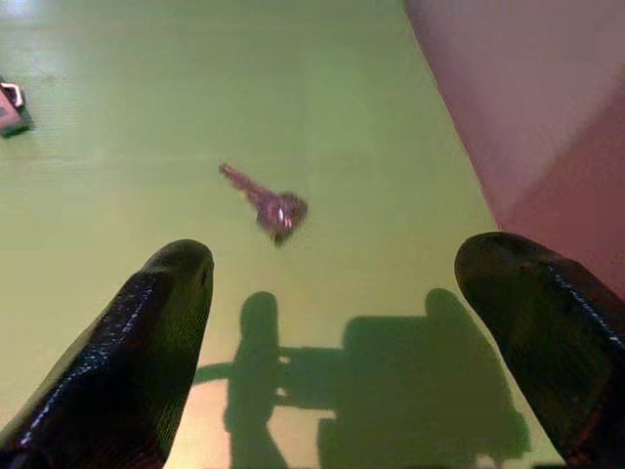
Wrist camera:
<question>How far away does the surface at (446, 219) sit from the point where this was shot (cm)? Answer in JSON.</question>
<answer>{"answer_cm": 18.0}</answer>
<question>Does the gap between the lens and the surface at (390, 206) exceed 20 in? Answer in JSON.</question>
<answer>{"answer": false}</answer>
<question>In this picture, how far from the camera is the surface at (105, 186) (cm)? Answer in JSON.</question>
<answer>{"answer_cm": 17.1}</answer>
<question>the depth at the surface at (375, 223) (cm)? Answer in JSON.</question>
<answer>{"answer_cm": 17.5}</answer>
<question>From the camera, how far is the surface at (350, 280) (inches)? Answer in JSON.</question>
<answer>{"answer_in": 6.2}</answer>
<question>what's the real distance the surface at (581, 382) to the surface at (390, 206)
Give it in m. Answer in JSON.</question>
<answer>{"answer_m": 0.122}</answer>
